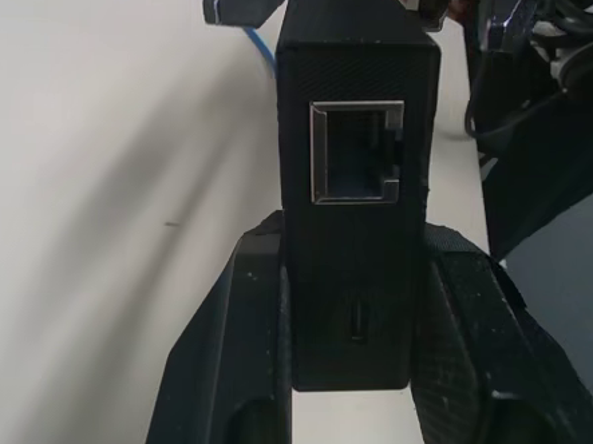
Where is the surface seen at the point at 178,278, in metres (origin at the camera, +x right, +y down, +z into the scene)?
(-0.045, 0.022, 0.206)

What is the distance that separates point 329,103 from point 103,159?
184mm

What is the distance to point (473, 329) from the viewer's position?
0.215 ft

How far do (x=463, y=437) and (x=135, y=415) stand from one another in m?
0.126

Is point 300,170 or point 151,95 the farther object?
point 151,95

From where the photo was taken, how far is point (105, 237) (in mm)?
206

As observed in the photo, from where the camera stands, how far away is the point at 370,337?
8.3cm

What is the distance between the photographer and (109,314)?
0.605ft

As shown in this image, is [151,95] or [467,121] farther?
[467,121]

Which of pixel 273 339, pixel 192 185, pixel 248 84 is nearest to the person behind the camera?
pixel 273 339

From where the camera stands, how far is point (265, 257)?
7.9 centimetres

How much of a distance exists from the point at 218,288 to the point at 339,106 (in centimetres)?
3.0

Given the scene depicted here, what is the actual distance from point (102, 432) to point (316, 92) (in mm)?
131

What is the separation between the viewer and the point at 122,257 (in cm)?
20.3

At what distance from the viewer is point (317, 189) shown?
77 mm

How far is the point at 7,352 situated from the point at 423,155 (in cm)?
14.6

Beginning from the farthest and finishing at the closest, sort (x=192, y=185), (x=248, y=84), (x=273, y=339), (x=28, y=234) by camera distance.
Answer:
(x=248, y=84) > (x=192, y=185) > (x=28, y=234) > (x=273, y=339)

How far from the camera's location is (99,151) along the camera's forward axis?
0.773 feet

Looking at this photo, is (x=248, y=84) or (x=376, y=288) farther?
(x=248, y=84)

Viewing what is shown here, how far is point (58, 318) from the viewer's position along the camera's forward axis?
176 millimetres

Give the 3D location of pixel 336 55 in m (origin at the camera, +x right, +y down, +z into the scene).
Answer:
(0.005, -0.023, 0.071)

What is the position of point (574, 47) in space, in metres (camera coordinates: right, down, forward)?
(0.169, -0.106, 0.311)

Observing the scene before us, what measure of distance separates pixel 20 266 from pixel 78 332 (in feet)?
0.106
